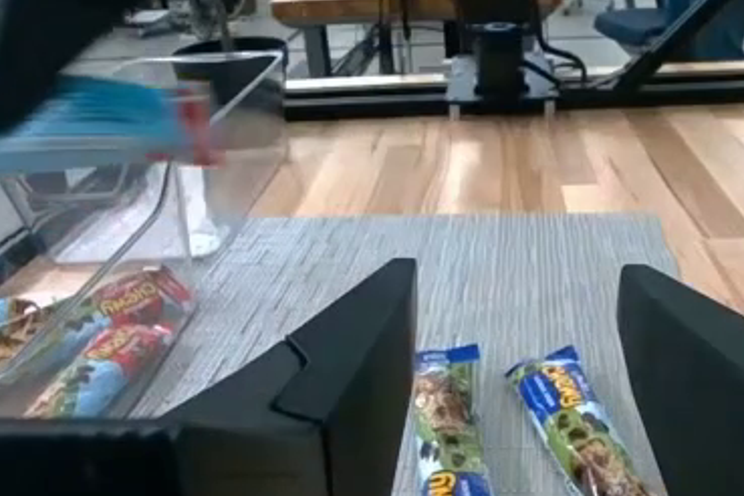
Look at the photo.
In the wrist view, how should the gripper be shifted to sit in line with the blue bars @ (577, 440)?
1 inch to the right, then 6 inches down.

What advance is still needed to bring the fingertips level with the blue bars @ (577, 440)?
5 inches.

